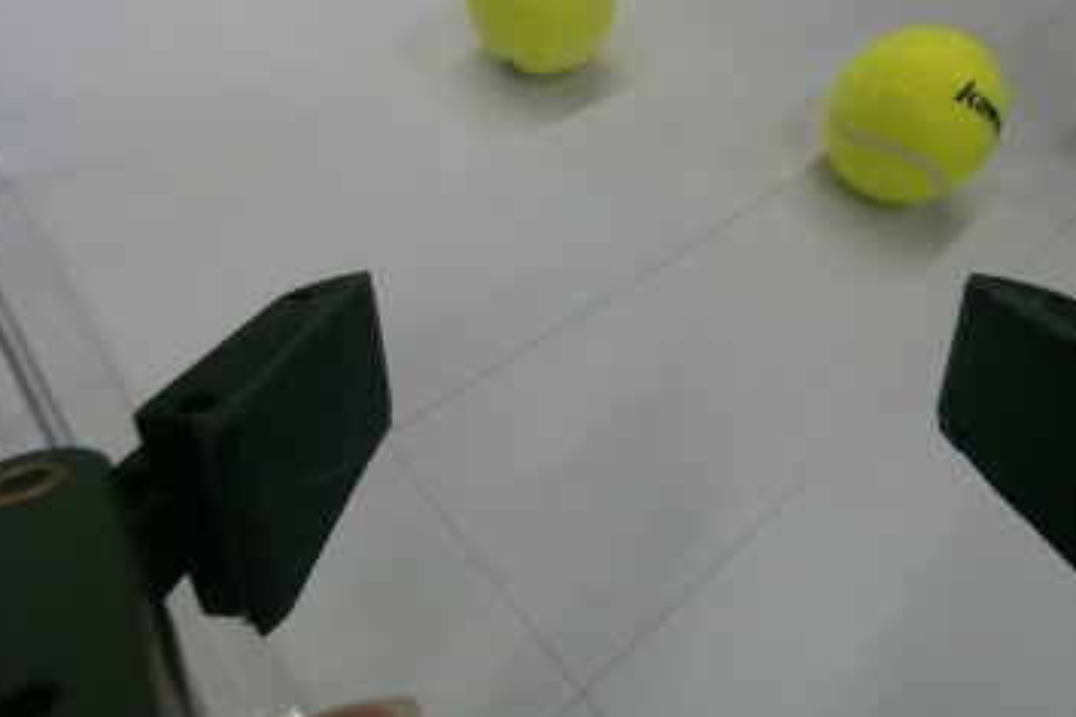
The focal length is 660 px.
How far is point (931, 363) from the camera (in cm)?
23.6
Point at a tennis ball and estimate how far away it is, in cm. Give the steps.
Pixel: (919, 98)
Opposite edges: (828, 115), (1004, 115)
Apparent size = 1004 − 828 = 176 px
Actual size ≈ 6.3 cm
Depth = focal length × actual size ÷ apparent size = 660 × 6.3 ÷ 176 = 23.6 cm
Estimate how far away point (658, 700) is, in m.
0.165
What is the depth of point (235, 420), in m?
0.064
